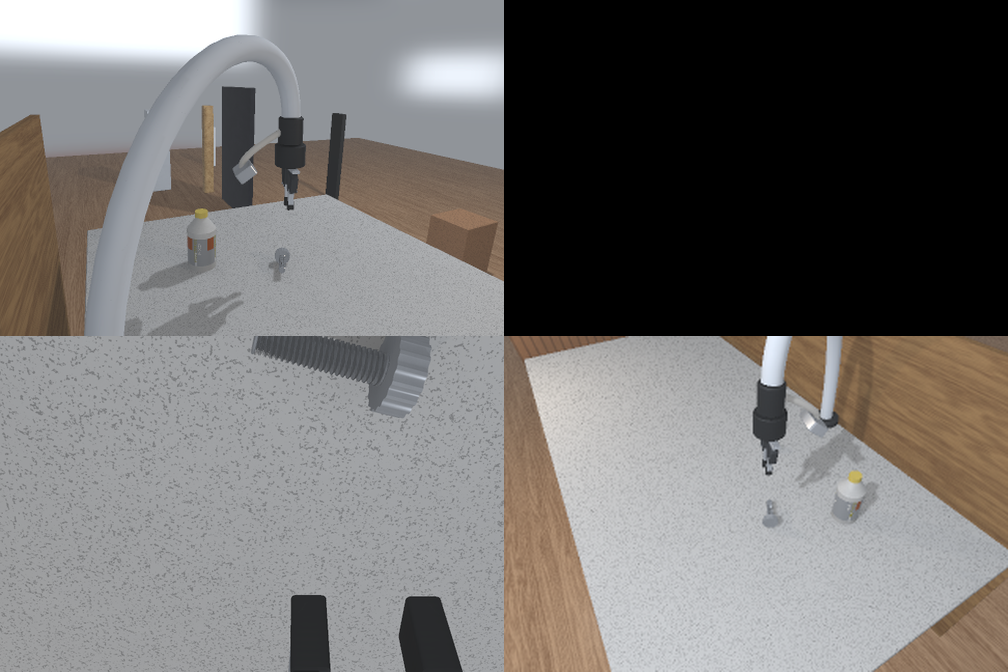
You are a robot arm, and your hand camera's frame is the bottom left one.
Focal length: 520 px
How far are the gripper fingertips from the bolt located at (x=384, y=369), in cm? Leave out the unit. 13.8
